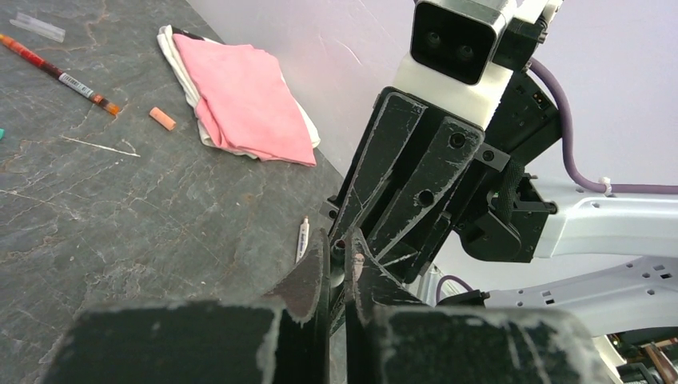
### Checking: how far is pixel column 293, row 180 from my camera right now?
~55.8 cm

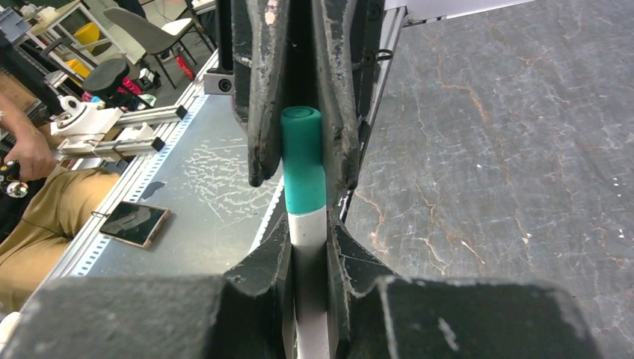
### Checking: how far is pixel column 29, row 221 from my camera right now?
~87.9 cm

